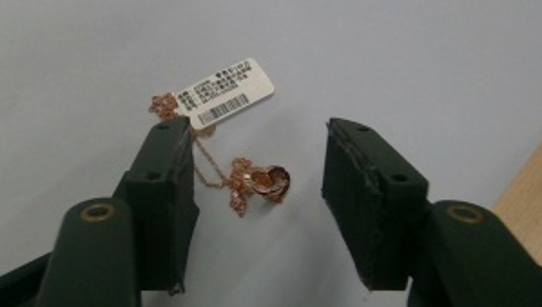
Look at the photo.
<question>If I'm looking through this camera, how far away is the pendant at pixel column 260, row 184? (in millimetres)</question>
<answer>~117 millimetres</answer>
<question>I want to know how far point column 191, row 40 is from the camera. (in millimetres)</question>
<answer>~132 millimetres</answer>
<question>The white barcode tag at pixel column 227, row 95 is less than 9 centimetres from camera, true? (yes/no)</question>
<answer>no</answer>
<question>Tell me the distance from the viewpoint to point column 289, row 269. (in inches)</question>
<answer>~4.4 inches</answer>
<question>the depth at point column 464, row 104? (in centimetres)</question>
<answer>~14.6 centimetres</answer>
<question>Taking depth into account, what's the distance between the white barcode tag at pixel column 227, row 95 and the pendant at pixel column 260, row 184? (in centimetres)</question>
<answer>~3.1 centimetres</answer>
